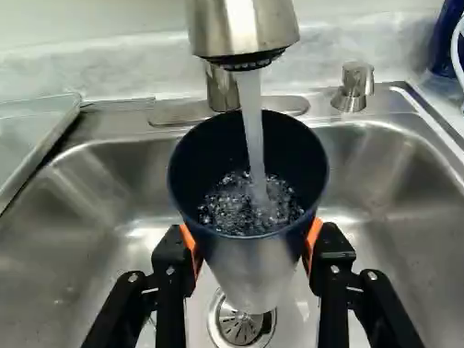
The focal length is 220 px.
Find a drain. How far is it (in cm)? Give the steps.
Pixel: (238, 333)
Edge pixels: (208, 316), (269, 339)
Size in the image = sqrt((269 - 208)**2 + (339 - 316)**2) = 65 px
Real size ~ 10.4 cm
Distance = focal length * real size / size in the image = 220 * 10.4 / 65 = 35.2 cm
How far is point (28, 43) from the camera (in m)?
0.367
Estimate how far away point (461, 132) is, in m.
0.294
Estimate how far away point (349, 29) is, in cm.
34.9
